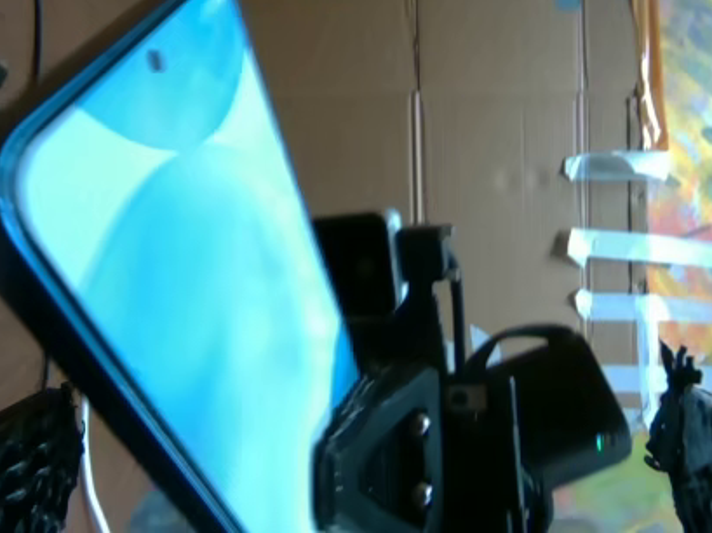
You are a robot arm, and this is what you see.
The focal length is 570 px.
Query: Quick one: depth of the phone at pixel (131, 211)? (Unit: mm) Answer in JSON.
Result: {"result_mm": 74}
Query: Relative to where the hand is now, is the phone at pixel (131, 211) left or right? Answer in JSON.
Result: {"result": "left"}
